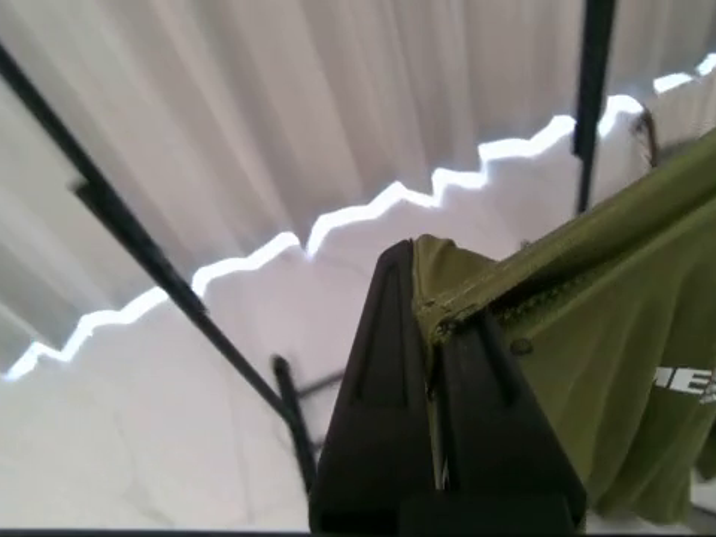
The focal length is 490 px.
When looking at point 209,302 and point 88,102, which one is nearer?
point 88,102

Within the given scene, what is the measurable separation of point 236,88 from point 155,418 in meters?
0.857

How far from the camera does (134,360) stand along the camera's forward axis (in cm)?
138.6

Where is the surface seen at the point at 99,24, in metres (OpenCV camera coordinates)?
(-0.542, -0.513, 1.026)

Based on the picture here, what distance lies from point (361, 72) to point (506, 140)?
0.577 metres

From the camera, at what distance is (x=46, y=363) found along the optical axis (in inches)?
57.10

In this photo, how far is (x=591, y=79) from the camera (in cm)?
73.0

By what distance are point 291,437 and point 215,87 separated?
847 mm

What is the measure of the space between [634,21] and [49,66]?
154.9 centimetres

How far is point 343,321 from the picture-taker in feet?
4.275

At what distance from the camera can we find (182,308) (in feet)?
2.479

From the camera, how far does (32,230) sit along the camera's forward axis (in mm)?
1270

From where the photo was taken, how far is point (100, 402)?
1.318m

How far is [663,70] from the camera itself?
152.6 centimetres

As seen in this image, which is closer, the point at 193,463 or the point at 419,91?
the point at 193,463

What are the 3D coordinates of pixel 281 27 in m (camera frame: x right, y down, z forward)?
(-0.177, -0.563, 1.129)

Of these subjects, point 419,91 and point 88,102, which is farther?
point 419,91

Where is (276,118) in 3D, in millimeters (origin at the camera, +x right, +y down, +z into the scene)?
(-212, -397, 1285)

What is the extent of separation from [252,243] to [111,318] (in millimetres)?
492

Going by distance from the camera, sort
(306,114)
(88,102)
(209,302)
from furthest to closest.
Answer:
(209,302) > (306,114) > (88,102)

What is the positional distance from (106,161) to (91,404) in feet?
2.132

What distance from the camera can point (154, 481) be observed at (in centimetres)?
113.8

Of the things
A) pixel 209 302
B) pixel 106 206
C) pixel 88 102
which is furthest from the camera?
pixel 209 302
